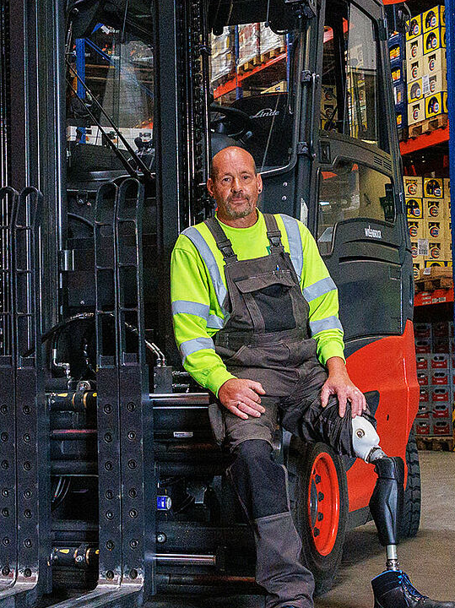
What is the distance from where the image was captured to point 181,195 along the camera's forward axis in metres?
4.02

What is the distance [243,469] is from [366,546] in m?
2.32

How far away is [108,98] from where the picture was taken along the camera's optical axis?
4642mm

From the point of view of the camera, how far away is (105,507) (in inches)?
135

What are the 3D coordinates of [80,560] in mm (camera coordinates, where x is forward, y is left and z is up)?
(3530, 512, -893)

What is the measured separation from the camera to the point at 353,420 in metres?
3.43

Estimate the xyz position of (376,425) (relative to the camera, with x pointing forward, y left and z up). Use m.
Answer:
(4.62, -0.68, -0.55)

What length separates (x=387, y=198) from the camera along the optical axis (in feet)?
16.8

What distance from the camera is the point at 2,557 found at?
3547mm

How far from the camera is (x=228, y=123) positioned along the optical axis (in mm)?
4404

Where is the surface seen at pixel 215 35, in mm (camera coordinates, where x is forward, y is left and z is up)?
(4940, 57, 1290)

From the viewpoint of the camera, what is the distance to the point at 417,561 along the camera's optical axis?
4701 millimetres

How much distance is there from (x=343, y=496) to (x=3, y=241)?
1639 mm

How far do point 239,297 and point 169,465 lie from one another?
0.64 meters

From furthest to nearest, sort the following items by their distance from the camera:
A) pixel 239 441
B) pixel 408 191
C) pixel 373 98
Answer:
pixel 408 191 > pixel 373 98 > pixel 239 441

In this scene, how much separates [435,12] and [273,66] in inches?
297

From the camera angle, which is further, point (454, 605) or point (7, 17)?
point (7, 17)

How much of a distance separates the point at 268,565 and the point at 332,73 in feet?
8.50

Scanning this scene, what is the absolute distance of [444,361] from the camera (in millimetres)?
11221

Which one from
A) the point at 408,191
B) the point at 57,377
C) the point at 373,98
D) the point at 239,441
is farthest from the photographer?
the point at 408,191

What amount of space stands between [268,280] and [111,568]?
1.12m

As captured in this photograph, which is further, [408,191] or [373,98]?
[408,191]

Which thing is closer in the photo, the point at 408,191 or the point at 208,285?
the point at 208,285
